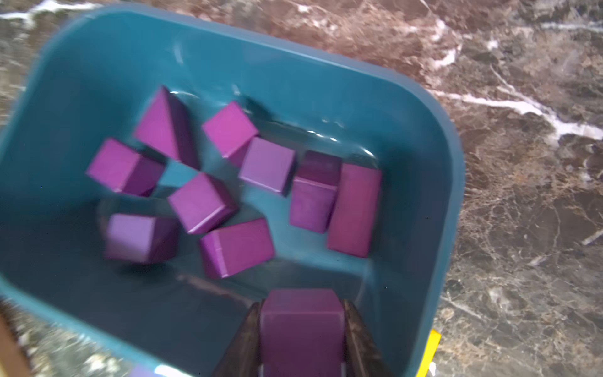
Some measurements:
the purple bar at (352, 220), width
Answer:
About 0.029 meters
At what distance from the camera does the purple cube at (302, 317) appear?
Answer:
About 0.079 meters
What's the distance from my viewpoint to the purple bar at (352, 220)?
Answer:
About 0.147 meters
